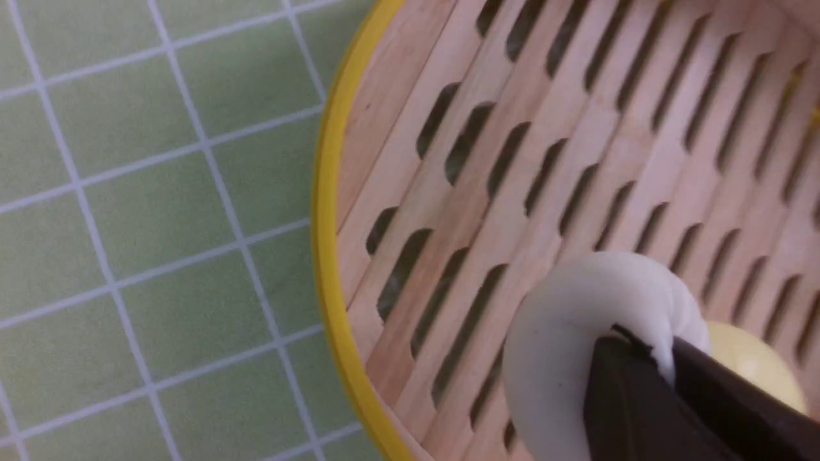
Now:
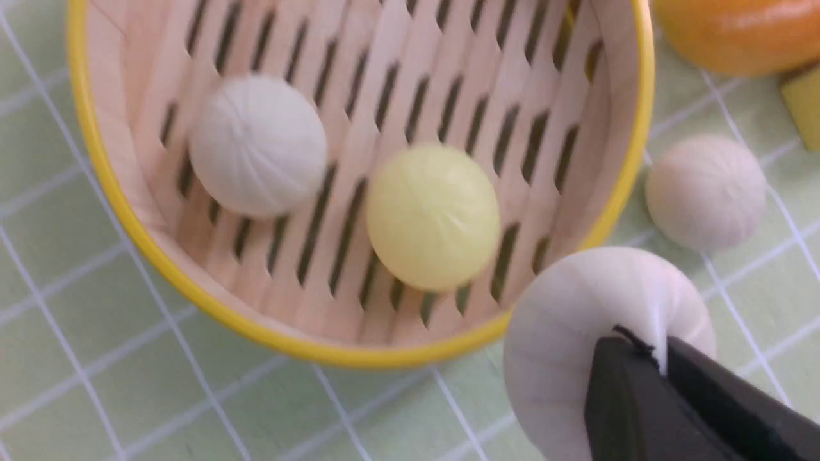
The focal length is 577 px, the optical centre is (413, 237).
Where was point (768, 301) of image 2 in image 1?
out of view
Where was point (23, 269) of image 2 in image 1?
[139, 356]
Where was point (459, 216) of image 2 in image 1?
hidden
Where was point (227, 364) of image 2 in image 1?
out of view
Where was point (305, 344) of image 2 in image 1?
out of view
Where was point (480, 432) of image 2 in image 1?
out of view
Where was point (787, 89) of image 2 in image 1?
out of view
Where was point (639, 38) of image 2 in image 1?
out of view
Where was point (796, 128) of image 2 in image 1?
out of view
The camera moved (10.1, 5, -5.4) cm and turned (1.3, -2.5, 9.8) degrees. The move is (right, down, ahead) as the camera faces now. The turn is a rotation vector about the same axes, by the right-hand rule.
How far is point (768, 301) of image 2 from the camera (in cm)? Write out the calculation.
In image 1: out of view, so can't triangulate
Estimated depth: about 29.5 cm
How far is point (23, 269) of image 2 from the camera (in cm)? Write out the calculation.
In image 1: (139, 356)
Lens distortion: small
Without the rotation = (139, 356) rotated by (-1.3, 2.5, -9.8) degrees = (192, 410)
Disparity in x = 192 - 23 = 169 px
Pixels from centre = 192 - 413 = -221 px
Depth = (focal length * move right - pixels from centre * move ahead) / disparity = (577 * 10.1 - (-221) * (-5.4)) / 169 = (5827.7 - 1193.4) / 169 = 4634.3 / 169 = 27.4 cm
